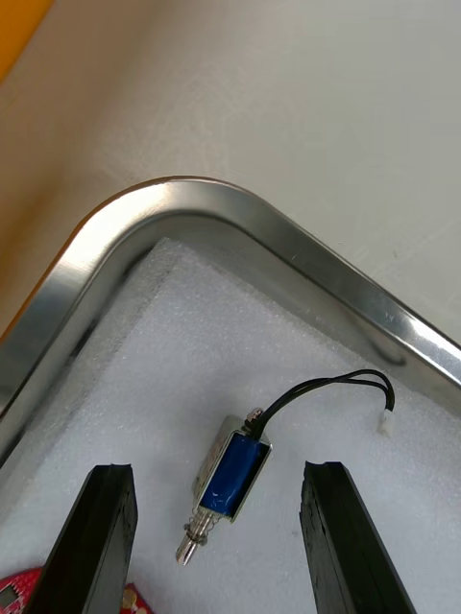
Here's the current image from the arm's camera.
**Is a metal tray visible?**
yes

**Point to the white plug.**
(387, 424)

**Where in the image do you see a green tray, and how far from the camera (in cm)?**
not in the image

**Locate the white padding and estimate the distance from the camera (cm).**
(145, 385), 13.2 centimeters

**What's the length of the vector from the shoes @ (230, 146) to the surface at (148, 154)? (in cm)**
not in frame

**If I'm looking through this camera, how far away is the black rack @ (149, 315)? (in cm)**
no black rack in view

